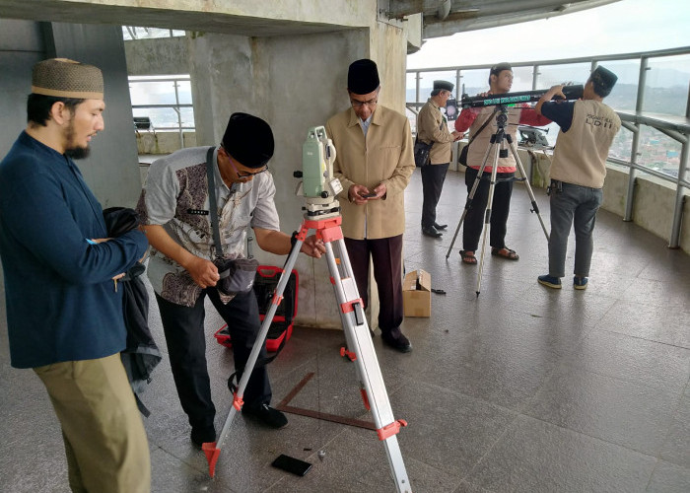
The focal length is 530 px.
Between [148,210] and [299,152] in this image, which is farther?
[299,152]

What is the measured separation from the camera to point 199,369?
2.71 meters

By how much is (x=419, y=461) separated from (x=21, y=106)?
5.88 m

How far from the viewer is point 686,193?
5.59 metres

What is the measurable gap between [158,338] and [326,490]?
2133mm

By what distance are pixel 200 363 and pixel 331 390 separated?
98 centimetres

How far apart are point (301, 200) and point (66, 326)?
2.43m

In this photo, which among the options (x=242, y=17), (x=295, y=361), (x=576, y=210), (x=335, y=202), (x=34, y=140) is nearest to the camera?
(x=34, y=140)

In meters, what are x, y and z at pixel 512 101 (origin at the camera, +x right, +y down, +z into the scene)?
(1.46, -1.27, 4.65)

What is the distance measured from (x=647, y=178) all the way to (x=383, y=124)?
470 centimetres

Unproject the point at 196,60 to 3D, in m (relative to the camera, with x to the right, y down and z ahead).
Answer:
(-1.20, -1.50, 4.30)

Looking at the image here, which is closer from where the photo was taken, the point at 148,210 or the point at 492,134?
the point at 148,210

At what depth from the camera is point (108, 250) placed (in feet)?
5.75

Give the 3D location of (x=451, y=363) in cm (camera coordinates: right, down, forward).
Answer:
(74, 80, 365)

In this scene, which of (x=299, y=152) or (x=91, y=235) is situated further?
(x=299, y=152)

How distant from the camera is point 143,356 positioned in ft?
7.09

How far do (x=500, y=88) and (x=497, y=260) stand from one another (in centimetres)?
177

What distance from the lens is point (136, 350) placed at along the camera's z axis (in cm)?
209

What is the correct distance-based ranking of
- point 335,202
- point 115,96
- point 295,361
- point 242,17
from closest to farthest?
point 335,202 < point 242,17 < point 295,361 < point 115,96

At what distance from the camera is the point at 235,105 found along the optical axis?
158 inches

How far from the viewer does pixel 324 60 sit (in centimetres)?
368

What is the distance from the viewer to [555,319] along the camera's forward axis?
4281mm

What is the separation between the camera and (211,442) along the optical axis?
9.15ft
